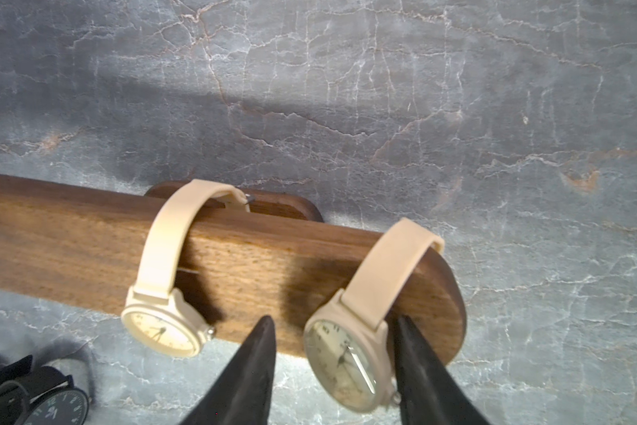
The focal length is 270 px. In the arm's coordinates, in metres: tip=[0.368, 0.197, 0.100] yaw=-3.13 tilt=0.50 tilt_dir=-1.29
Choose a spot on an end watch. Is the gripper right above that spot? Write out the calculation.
End watch: pixel (345, 362)
Going straight down, the gripper lands at: (334, 334)
Offset right in the image ≈ 0.005 m
Offset up in the image ≈ 0.000 m
Image right, in the arm's axes = (cos(yaw), sin(yaw)) = (cos(-3.13), sin(-3.13)) = (-1.000, -0.012)
Image up, in the arm's axes = (-sin(yaw), cos(yaw)) = (0.012, -1.000)
Move = offset right × image right + offset up × image up = 0.005 × (-1.000, -0.012) + 0.000 × (0.012, -1.000) = (-0.005, 0.000) m
Target = tip + move = (0.368, 0.197) + (-0.005, 0.000) = (0.363, 0.197) m
Length of the move = √((-0.005)² + 0.000²) = 0.005 m
Lined up (within 0.02 m)? 0.005 < 0.02, so yes
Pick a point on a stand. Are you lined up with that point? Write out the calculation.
Stand: pixel (69, 237)
Going straight down, the gripper lands at: (334, 334)
Offset right in the image ≈ -0.110 m
Offset up in the image ≈ 0.028 m
Image right, in the arm's axes = (cos(yaw), sin(yaw)) = (cos(-3.13), sin(-3.13)) = (-1.000, -0.012)
Image up, in the arm's axes = (-sin(yaw), cos(yaw)) = (0.012, -1.000)
Move = offset right × image right + offset up × image up = -0.110 × (-1.000, -0.012) + 0.028 × (0.012, -1.000) = (0.110, -0.027) m
Target = tip + move = (0.368, 0.197) + (0.110, -0.027) = (0.478, 0.170) m
Length of the move = √(0.110² + (-0.027)²) = 0.113 m
Lined up (within 0.02 m)? 0.113 ≥ 0.02, so no
